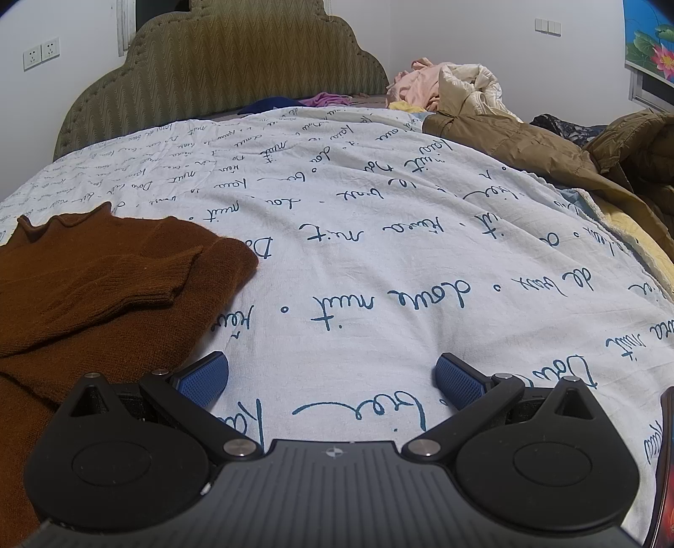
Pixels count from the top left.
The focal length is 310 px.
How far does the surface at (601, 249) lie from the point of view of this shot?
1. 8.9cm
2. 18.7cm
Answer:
2.
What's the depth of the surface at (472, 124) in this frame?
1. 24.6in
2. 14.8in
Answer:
2.
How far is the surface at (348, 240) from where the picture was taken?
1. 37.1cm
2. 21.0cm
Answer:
2.
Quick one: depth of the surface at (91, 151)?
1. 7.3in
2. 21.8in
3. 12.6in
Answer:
2.
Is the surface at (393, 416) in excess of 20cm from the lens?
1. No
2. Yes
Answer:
1.
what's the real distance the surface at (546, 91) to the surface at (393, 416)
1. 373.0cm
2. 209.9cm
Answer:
2.
